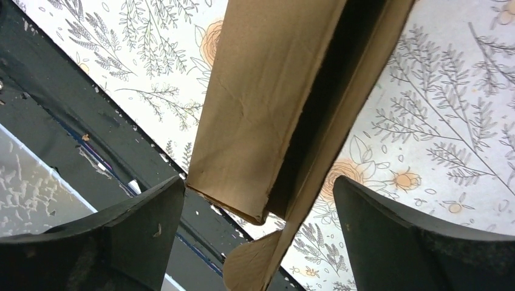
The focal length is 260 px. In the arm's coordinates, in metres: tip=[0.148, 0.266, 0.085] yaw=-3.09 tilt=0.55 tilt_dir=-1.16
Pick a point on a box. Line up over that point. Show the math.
Box: at (305, 50)
Going straight down, the gripper lands at: (258, 180)
Error right in the picture ≈ 0.025 m
Error up in the picture ≈ 0.070 m
Picture right, in the arm's axes = (cos(yaw), sin(yaw)) = (cos(-3.09), sin(-3.09)) = (-0.999, -0.052)
Picture up, in the arm's axes = (-sin(yaw), cos(yaw)) = (0.052, -0.999)
Move = error right × picture right + error up × picture up = 0.025 × (-0.999, -0.052) + 0.070 × (0.052, -0.999) = (-0.021, -0.071) m
Target = tip + move = (0.148, 0.266) + (-0.021, -0.071) = (0.127, 0.195) m
Length of the move = √((-0.021)² + (-0.071)²) = 0.074 m
Lined up before the move (within 0.02 m)? 0.074 ≥ 0.02, so no
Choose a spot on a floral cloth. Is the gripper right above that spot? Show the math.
Floral cloth: at (428, 151)
Going straight down, the gripper lands at: (258, 180)
Error right in the picture ≈ 0.118 m
Error up in the picture ≈ -0.006 m (measured parallel to the ground, though from here the point appears above the landing spot)
Picture right, in the arm's axes = (cos(yaw), sin(yaw)) = (cos(-3.09), sin(-3.09)) = (-0.999, -0.052)
Picture up, in the arm's axes = (-sin(yaw), cos(yaw)) = (0.052, -0.999)
Move = error right × picture right + error up × picture up = 0.118 × (-0.999, -0.052) + (-0.006) × (0.052, -0.999) = (-0.118, 0.000) m
Target = tip + move = (0.148, 0.266) + (-0.118, 0.000) = (0.030, 0.266) m
Length of the move = √((-0.118)² + 0.000²) = 0.118 m
Lined up (within 0.02 m)? 0.118 ≥ 0.02, so no
